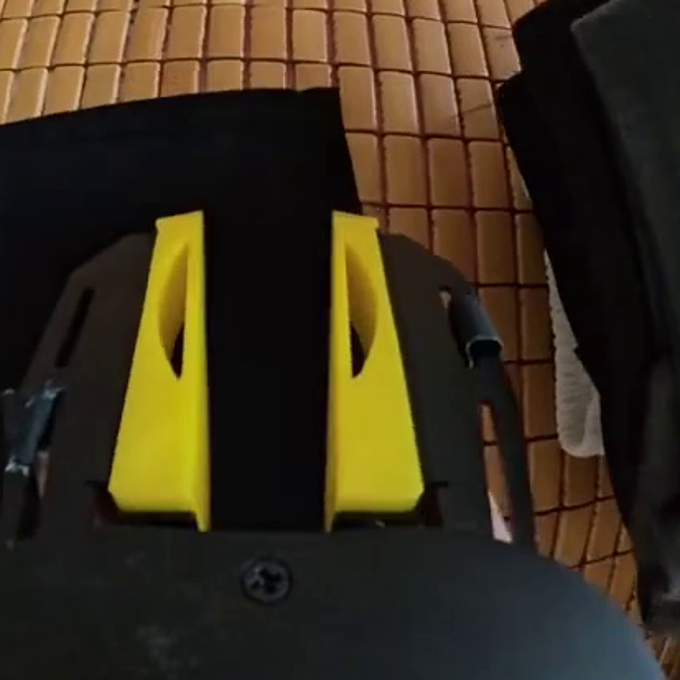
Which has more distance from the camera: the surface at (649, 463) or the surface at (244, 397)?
The surface at (244, 397)
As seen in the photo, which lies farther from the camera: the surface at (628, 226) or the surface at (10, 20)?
The surface at (10, 20)
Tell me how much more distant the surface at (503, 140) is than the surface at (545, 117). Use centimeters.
9.4 centimeters
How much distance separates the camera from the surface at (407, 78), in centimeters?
24.2 centimeters
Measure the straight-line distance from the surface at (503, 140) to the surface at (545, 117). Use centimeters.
10.1 centimeters
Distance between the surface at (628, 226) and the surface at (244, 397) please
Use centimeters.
17.8 centimeters
